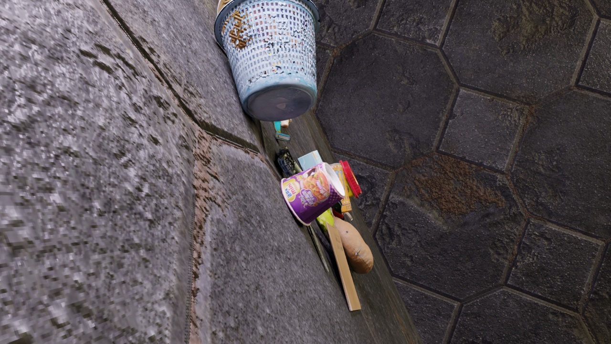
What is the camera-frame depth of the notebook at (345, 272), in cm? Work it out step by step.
Edge pixels: (331, 224), (355, 310)
True size parallel to the image plane ≈ 21.6 cm
Size in the image = √((355 − 331)² + (310 − 224)²) = 89 px
Focal length ≈ 440 px
Distance from the camera = focal length × true size / size in the image = 440 × 21.6 / 89 = 106.8 cm
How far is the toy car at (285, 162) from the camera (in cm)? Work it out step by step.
Edge pixels: (280, 148), (292, 175)
True size parallel to the image plane ≈ 6.6 cm
Size in the image = √((292 − 280)² + (175 − 148)²) = 30 px
Distance from the camera = focal length × true size / size in the image = 440 × 6.6 / 30 = 96.8 cm
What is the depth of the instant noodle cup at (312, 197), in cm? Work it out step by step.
Edge pixels: (287, 206), (339, 179)
True size parallel to the image plane ≈ 11.8 cm
Size in the image = √((339 − 287)² + (206 − 179)²) = 59 px
Distance from the camera = focal length × true size / size in the image = 440 × 11.8 / 59 = 88.0 cm
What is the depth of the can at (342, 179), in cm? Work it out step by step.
Edge pixels: (336, 162), (348, 212)
True size parallel to the image plane ≈ 15.0 cm
Size in the image = √((348 − 336)² + (212 − 162)²) = 51 px
Distance from the camera = focal length × true size / size in the image = 440 × 15.0 / 51 = 129.4 cm
